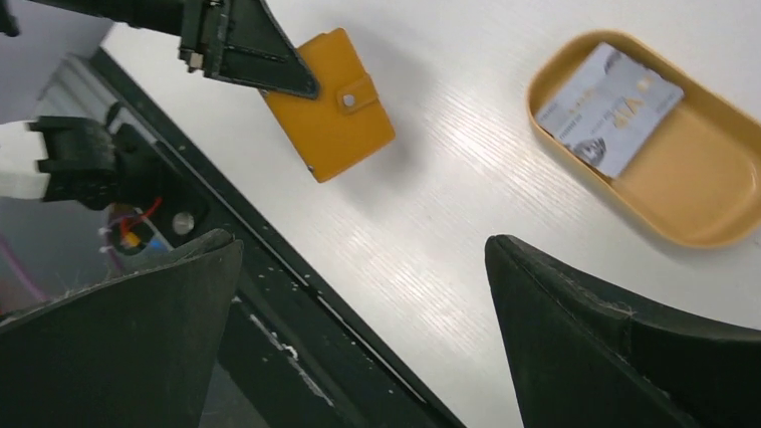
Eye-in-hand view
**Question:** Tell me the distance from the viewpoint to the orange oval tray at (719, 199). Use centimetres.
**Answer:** 33.5 cm

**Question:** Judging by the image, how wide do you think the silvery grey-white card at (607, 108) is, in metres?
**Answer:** 0.077 m

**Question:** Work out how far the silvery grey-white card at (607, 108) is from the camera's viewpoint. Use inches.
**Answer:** 13.7 in

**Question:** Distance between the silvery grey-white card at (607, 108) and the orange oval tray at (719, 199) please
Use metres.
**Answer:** 0.110 m

